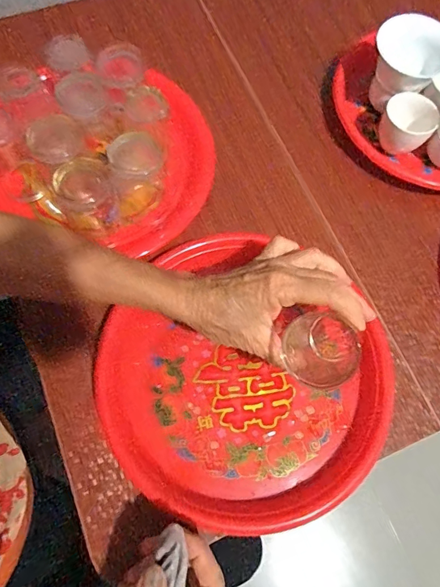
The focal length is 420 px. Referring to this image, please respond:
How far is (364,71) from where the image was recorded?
0.516 m

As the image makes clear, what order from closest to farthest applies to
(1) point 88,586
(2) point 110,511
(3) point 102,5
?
(2) point 110,511 < (1) point 88,586 < (3) point 102,5

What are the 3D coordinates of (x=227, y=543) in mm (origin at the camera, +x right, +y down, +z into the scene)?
(9, 312, 518)

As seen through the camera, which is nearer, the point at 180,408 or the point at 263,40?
the point at 180,408

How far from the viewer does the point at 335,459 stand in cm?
36.3

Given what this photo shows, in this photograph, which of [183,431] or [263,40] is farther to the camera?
[263,40]

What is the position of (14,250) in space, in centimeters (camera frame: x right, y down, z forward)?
(-14.5, -3.1, 29.3)

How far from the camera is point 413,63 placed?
1.486 ft

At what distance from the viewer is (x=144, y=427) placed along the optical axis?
0.370 meters

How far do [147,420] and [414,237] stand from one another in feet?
1.115

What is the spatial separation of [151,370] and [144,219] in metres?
0.159

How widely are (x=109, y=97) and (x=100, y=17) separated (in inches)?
8.62

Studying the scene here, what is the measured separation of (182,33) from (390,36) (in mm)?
271

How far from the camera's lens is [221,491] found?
1.158 ft

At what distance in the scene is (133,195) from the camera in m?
0.444

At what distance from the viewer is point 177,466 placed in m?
0.359

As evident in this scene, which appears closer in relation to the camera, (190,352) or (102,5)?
(190,352)

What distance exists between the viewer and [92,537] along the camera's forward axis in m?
0.342

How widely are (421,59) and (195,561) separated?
0.525 m

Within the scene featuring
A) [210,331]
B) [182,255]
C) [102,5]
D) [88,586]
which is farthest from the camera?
[102,5]

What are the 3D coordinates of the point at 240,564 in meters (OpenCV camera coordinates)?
(0.025, 0.328, 0.503)

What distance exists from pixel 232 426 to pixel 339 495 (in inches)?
4.08

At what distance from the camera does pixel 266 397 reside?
382 millimetres
